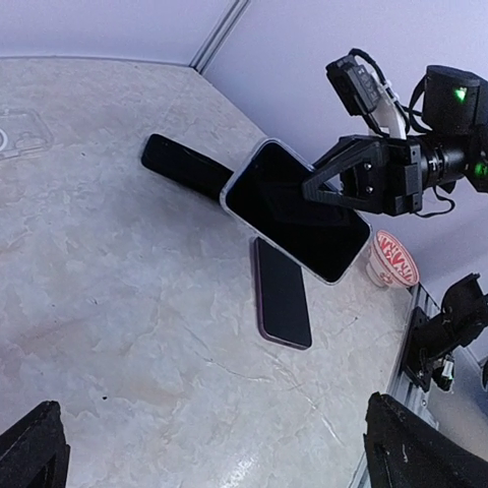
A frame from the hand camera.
sideways alignment to the phone near (323, 238) - Right by 10.4 cm.
fingertip plane to the phone near (323, 238) - 22.8 cm.
